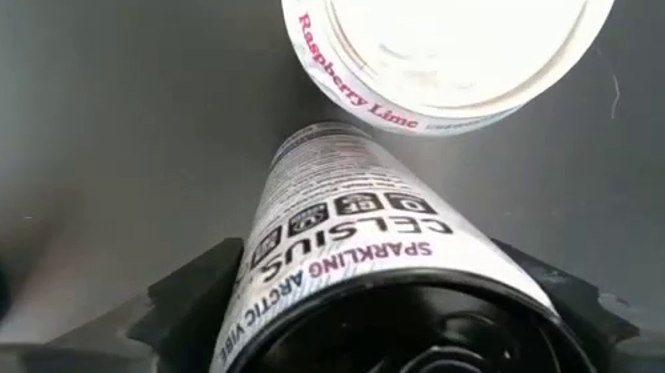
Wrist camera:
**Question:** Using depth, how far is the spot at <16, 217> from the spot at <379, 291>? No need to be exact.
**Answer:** The spot at <379, 291> lies at a distance from the spot at <16, 217> of about 22 centimeters.

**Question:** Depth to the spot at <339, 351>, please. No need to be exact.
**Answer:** The distance from the camera to the spot at <339, 351> is 6 centimeters.

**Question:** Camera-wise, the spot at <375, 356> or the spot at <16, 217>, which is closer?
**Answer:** In the comparison between the spot at <375, 356> and the spot at <16, 217>, the closer to the camera is the spot at <375, 356>.

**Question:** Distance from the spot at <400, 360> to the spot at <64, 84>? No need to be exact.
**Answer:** The direct distance between the spot at <64, 84> and the spot at <400, 360> works out to 20 centimeters.

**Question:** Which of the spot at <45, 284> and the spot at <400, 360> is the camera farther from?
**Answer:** Measured from the camera, the farther of the spot at <45, 284> and the spot at <400, 360> is the spot at <45, 284>.

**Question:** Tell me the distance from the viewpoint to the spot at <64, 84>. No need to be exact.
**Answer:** Measured from the camera, the spot at <64, 84> is 19 centimeters away.

